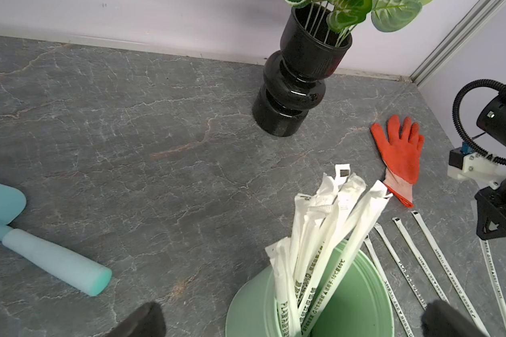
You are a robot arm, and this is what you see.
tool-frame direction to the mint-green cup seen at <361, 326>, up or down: down
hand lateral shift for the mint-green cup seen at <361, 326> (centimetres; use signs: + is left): -6.4
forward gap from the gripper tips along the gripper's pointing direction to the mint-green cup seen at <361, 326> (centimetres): 8.9
